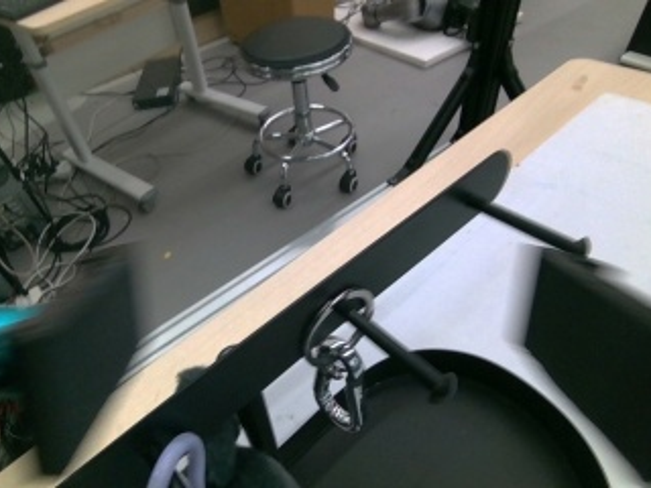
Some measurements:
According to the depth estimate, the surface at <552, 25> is 2.25 m from the camera.
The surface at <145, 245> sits 1.35 m from the camera.
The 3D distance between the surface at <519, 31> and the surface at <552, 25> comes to 0.17 m.
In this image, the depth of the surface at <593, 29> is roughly 2.18 m.
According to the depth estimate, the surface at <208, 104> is 1.85 m from the camera.
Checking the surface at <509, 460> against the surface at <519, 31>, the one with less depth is the surface at <509, 460>.
